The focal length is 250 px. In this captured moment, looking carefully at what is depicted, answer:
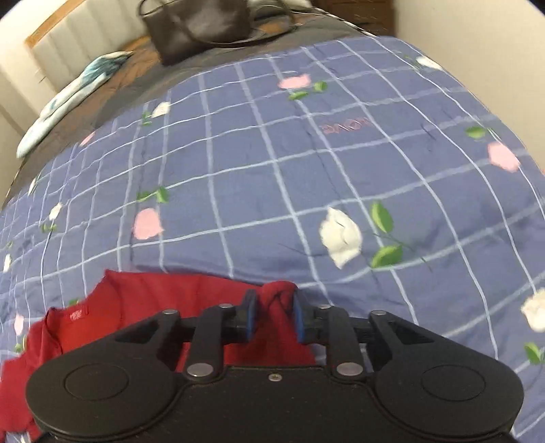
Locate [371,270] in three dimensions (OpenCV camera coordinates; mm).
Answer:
(76, 28, 193)

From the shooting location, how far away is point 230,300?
0.20 metres

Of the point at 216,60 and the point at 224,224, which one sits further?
the point at 216,60

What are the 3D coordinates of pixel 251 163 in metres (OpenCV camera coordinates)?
(-0.026, -0.076, 0.262)

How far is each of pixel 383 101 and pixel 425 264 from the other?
0.21 metres

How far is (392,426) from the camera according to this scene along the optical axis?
0.119 ft

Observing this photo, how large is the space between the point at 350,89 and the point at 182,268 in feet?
0.99

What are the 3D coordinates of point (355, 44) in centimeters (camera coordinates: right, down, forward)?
(14.4, -34.9, 35.0)

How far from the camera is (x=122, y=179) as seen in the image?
0.31 m

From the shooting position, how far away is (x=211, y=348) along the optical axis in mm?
66

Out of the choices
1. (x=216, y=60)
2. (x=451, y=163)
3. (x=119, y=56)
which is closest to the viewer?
(x=451, y=163)

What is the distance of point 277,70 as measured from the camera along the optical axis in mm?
351

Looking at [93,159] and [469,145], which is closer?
[469,145]

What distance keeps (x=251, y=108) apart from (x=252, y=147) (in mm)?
81

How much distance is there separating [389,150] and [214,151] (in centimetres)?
19.8

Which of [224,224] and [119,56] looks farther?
[119,56]

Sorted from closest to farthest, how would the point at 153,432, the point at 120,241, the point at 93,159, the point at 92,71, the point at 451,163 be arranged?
the point at 153,432
the point at 451,163
the point at 120,241
the point at 93,159
the point at 92,71

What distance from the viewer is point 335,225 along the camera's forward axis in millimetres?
214

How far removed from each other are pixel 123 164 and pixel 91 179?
79mm

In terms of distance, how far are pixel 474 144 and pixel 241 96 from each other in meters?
0.32

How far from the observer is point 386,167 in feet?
0.74

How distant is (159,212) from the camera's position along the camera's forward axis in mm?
261

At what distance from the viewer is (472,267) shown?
0.17 m
